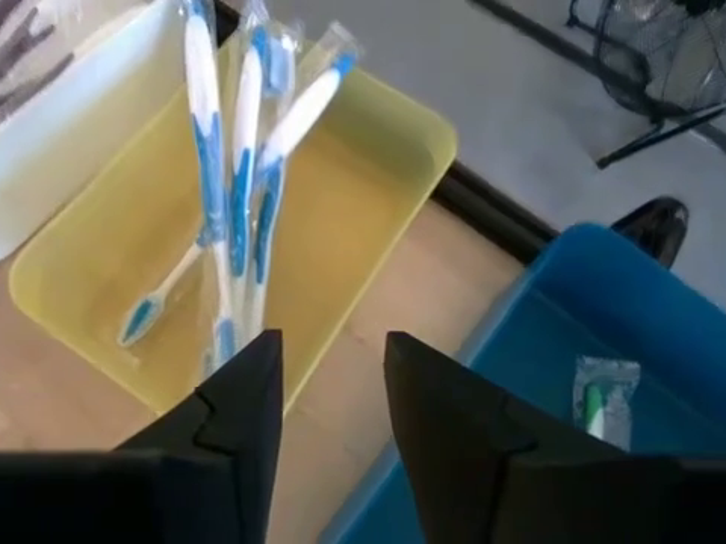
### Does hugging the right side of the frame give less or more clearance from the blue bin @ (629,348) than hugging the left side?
Less.

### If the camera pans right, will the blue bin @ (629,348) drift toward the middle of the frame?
Yes.

